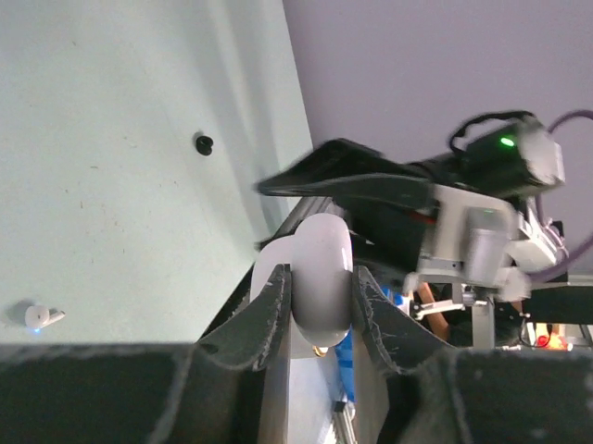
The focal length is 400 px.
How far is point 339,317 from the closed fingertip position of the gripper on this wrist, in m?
0.017

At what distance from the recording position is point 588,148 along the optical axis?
755mm

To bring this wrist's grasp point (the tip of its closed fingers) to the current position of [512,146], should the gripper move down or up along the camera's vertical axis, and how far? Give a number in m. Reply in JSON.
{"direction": "up", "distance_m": 0.076}

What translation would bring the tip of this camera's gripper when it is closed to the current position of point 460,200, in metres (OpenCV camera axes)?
(0.102, -0.034, 0.118)

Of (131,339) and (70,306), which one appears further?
(131,339)

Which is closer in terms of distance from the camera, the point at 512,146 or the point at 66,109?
the point at 512,146

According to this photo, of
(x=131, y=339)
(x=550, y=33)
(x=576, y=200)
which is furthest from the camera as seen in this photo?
(x=576, y=200)

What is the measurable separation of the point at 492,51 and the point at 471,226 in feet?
2.079

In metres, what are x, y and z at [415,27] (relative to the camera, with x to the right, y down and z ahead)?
(0.232, -0.379, 0.754)

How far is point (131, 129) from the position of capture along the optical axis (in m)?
0.420

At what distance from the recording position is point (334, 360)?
0.999m

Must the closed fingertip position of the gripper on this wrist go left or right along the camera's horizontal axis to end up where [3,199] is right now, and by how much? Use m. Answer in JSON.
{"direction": "left", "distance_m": 0.225}

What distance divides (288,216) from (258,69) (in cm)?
26.8

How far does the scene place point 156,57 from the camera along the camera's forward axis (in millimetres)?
456

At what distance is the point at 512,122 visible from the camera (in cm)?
29.3

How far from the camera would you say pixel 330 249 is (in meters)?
0.149

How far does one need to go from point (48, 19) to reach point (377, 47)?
0.615 meters

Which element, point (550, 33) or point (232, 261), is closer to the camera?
point (232, 261)

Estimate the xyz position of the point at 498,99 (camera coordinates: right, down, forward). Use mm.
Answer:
(406, -247, 766)

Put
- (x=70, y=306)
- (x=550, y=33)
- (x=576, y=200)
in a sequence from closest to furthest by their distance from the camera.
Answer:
(x=70, y=306) → (x=550, y=33) → (x=576, y=200)

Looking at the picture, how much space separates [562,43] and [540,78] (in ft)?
0.220

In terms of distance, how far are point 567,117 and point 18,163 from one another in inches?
33.42

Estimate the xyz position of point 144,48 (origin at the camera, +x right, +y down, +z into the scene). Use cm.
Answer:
(-16.1, -18.6, 43.9)

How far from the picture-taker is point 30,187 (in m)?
0.326

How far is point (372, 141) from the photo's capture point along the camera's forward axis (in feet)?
2.966

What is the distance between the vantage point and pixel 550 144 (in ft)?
0.992

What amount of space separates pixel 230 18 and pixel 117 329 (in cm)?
45.7
